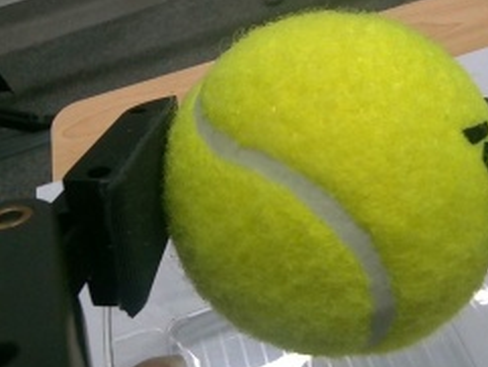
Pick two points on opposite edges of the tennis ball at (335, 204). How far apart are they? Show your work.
Physical span: about 6.6 cm
Opposite edges: (335, 13), (335, 353)
Span in the image = 353 - 13 = 340 px
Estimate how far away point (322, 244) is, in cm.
7.4
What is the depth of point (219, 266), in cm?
8.2
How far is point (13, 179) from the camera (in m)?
1.109
